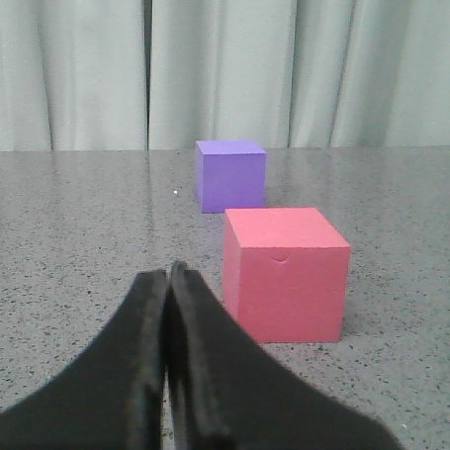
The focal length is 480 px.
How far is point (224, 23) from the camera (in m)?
0.68
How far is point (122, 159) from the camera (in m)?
0.68
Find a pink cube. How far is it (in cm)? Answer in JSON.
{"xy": [286, 256], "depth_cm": 26.0}
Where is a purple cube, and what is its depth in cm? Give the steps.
Location: (230, 165)
Edges: (197, 176), (264, 176)
Size in pixels = 264 - 197 = 67 px
True size ~ 6.4 cm
Distance = focal length * true size / size in pixels = 480 * 6.4 / 67 = 45.9 cm
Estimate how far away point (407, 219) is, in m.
0.46
